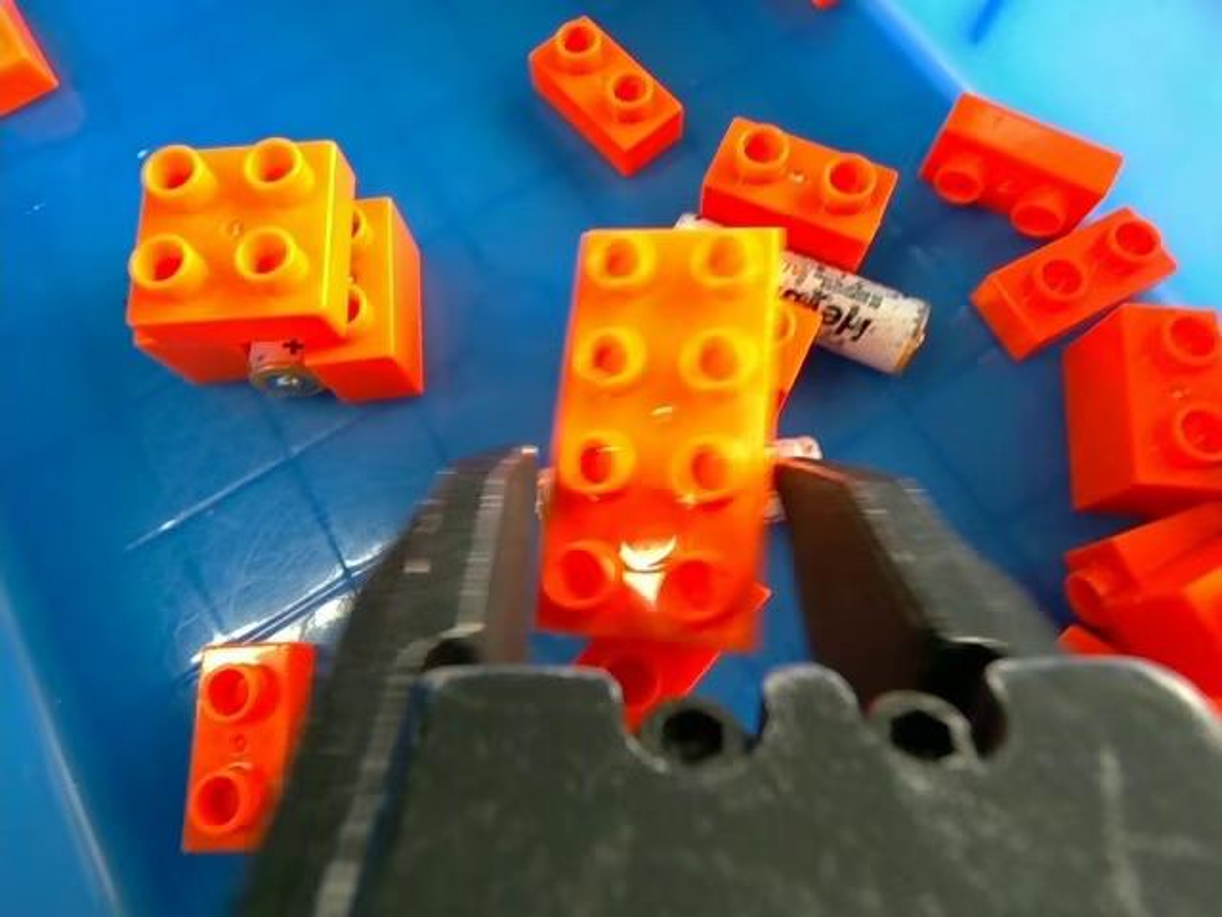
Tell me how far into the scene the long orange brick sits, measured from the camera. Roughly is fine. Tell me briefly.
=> Looks like 111 mm.
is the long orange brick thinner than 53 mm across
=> Yes.
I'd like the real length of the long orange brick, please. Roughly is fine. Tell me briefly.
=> 64 mm, roughly.
